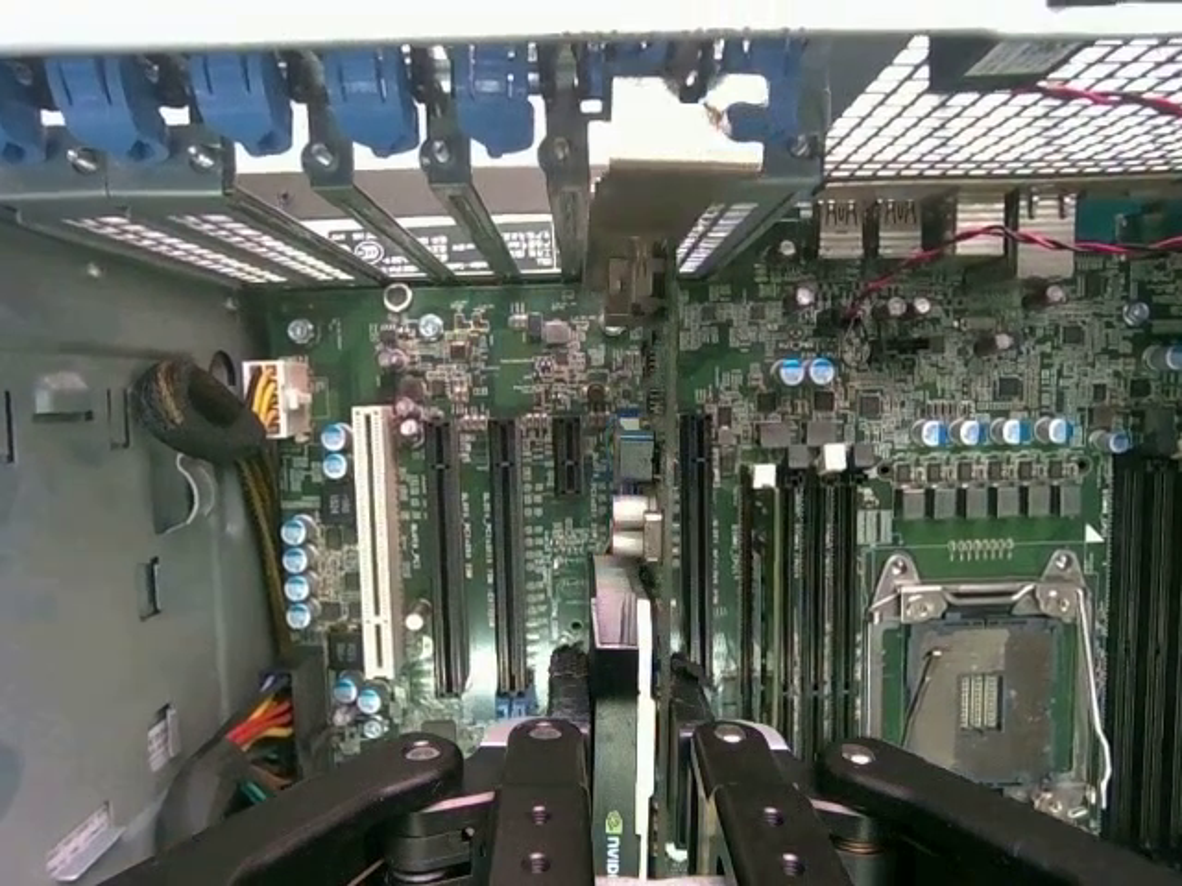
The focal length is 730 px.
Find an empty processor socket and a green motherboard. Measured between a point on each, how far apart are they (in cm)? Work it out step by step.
Empty processor socket: pixel (976, 685), depth ~ 24.2 cm
Green motherboard: pixel (868, 371), depth ~ 23.5 cm
Difference in the image plane ~ 11.2 cm
Depth difference = 24.2 - 23.5 = 0.7 cm
Total distance = sqrt(difference in the image plane**2 + depth difference**2) = sqrt(11.2**2 + 0.7**2) = 11.2 cm
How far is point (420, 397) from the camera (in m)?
0.234
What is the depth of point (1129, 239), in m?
0.231
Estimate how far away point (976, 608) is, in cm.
24.0
